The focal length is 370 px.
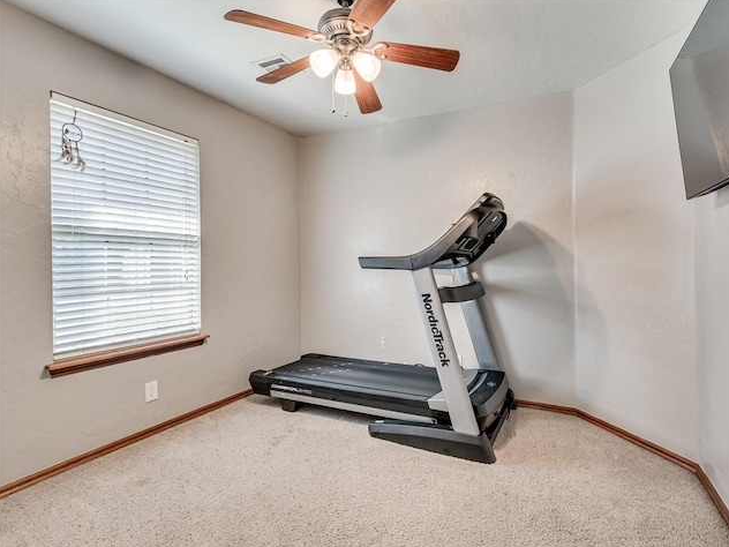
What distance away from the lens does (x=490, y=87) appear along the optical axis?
101 inches

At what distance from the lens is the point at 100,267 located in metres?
2.14

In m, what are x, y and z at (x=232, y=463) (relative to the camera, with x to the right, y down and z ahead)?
(-0.73, 1.05, 2.05)

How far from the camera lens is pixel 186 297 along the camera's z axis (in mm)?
2659

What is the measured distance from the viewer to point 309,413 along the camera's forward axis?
2.76 metres

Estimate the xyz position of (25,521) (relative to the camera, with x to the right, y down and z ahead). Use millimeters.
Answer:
(-1440, 1052, 1588)

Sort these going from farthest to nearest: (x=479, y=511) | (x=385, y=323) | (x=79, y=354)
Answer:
(x=385, y=323) > (x=79, y=354) > (x=479, y=511)

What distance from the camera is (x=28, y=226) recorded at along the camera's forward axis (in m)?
1.86

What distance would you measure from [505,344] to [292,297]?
1.99 m

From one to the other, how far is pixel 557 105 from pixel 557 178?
523mm

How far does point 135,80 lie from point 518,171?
8.78 ft

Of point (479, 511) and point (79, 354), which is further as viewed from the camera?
point (79, 354)

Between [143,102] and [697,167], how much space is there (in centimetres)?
301

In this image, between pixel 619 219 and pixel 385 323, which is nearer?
pixel 619 219

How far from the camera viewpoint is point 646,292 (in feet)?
7.14

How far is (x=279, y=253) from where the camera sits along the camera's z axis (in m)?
3.48

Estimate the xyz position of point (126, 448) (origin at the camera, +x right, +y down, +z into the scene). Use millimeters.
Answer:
(-1416, 1038, 2214)

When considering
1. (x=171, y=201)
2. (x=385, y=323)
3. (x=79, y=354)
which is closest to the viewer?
(x=79, y=354)

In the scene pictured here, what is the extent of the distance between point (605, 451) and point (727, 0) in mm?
2143

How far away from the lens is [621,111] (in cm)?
230

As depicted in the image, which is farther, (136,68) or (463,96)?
(463,96)

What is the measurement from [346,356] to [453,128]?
7.28 feet

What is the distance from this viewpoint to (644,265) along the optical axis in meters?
2.19
